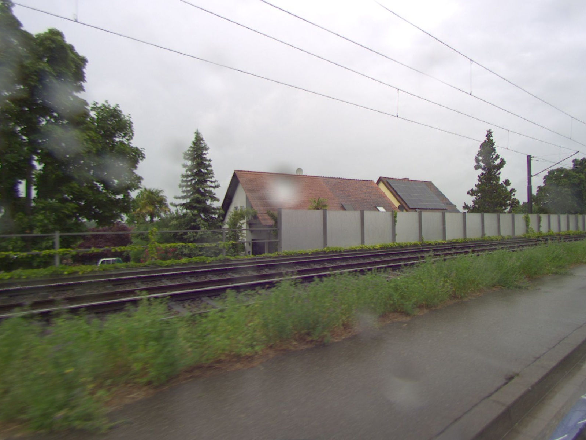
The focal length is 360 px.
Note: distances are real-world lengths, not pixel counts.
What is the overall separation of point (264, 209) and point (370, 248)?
1476 centimetres

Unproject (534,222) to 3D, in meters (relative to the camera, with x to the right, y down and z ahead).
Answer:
(20.03, 0.21, 29.74)

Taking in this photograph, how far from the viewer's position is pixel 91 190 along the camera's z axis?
12.3 m

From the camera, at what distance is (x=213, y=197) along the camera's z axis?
2510cm

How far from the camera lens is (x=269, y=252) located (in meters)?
14.3

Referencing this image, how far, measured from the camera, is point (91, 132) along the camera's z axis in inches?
480

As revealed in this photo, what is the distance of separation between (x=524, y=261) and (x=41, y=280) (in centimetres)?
1152

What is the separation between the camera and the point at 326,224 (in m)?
16.2

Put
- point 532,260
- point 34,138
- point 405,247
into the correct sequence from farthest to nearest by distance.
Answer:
point 405,247
point 34,138
point 532,260

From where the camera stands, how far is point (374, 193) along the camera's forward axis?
4122 centimetres

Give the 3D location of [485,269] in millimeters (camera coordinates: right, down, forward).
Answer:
(3730, 926, 6974)

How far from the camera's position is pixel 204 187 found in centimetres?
2471

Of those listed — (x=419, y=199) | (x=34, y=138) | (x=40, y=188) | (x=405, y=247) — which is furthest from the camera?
(x=419, y=199)

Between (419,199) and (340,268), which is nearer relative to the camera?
(340,268)

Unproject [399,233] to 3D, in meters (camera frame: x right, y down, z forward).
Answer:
(5.81, 0.72, 19.69)

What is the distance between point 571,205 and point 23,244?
48.1m

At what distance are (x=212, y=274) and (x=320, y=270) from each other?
3256 mm

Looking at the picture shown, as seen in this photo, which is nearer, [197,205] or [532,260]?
[532,260]

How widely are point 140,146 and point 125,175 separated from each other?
1.20 metres

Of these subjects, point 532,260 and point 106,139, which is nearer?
point 532,260

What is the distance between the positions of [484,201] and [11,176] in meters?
47.6

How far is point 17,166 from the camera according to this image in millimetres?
12872

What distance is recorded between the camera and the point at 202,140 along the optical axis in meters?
25.0
